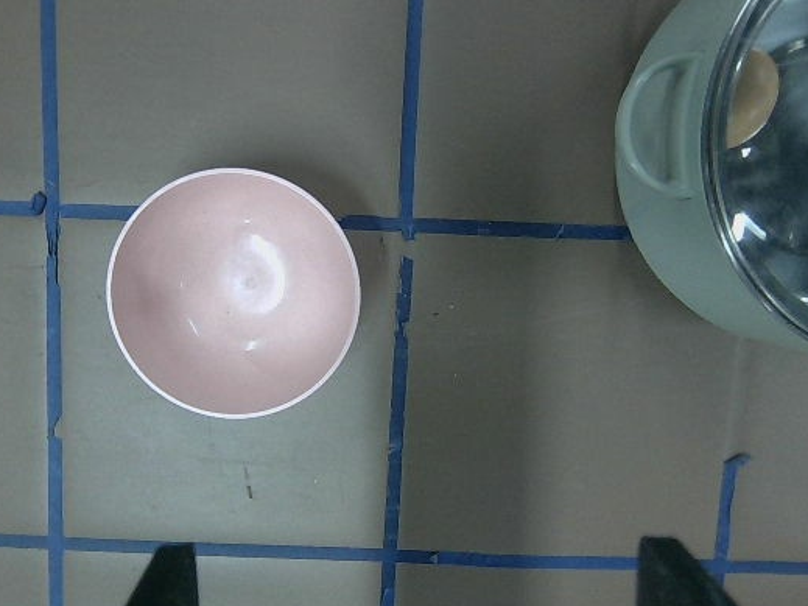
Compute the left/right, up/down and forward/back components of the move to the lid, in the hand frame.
24.8 cm to the right, 15.1 cm up and 29.8 cm forward

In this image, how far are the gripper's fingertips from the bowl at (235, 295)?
34.6 cm

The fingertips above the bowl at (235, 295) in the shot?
no

